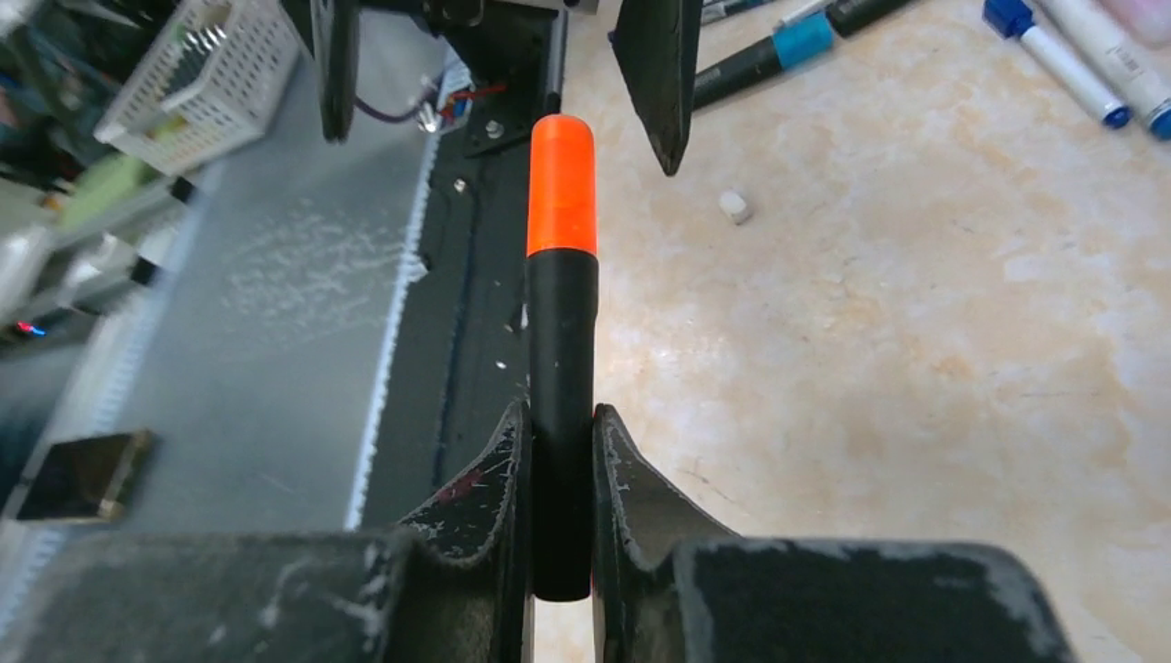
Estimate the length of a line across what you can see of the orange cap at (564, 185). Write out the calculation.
Actual size ~ 1.5 cm
Edges: (529, 185), (594, 185)
Size in the image = 594 - 529 = 65 px
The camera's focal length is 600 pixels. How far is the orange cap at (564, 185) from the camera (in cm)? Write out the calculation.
Depth = focal length * actual size / size in the image = 600 * 1.5 / 65 = 13.8 cm
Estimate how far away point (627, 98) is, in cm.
43.7
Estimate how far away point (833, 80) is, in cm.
35.6
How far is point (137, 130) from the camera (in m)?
0.692
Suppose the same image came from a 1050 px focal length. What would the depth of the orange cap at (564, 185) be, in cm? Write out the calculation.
Depth = focal length * actual size / size in the image = 1050 * 1.5 / 65 = 24.2 cm
